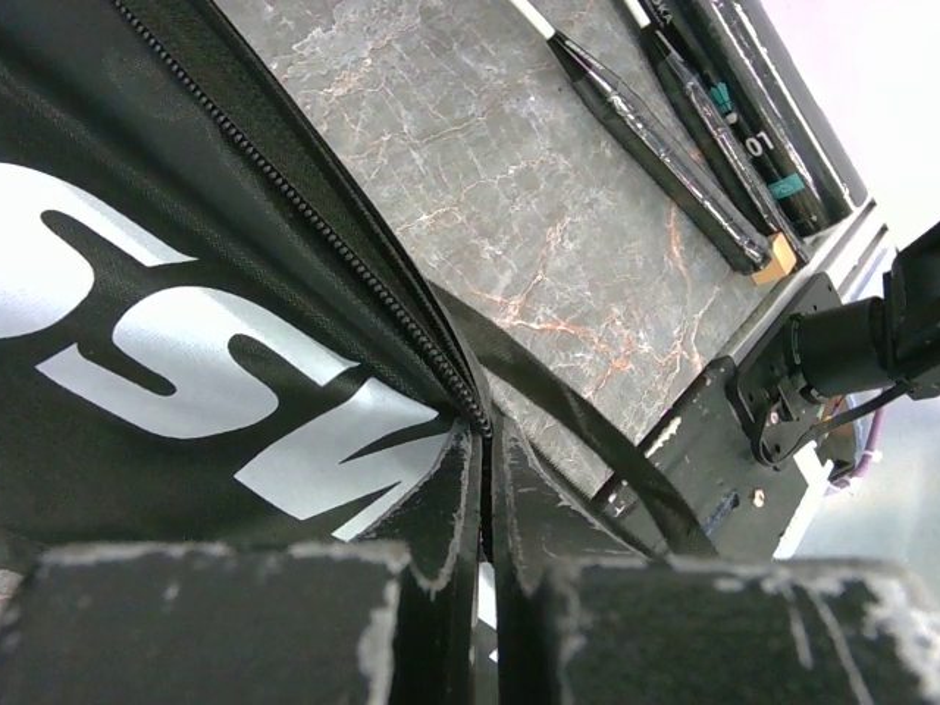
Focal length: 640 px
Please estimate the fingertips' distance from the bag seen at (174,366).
3.1 in

